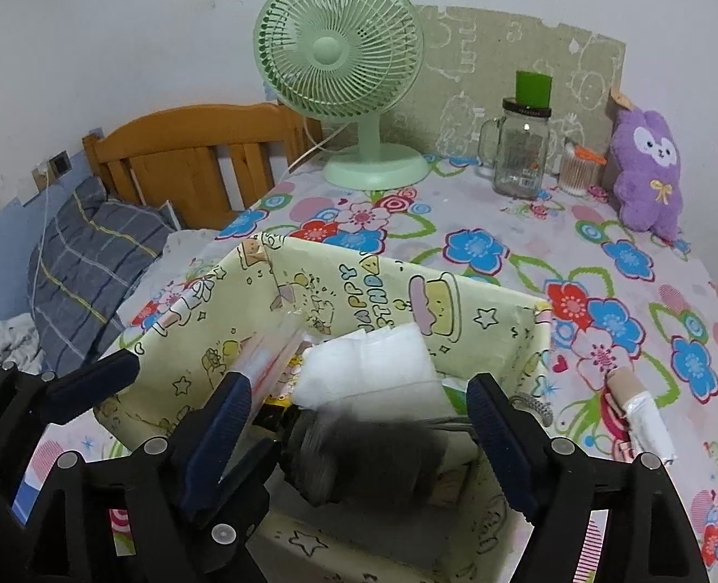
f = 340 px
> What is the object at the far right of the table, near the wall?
A purple plush toy
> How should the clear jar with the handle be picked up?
Gently, upright, by its handle or body
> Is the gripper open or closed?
Open
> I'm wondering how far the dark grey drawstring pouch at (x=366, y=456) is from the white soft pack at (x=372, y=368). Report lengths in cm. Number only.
4.7
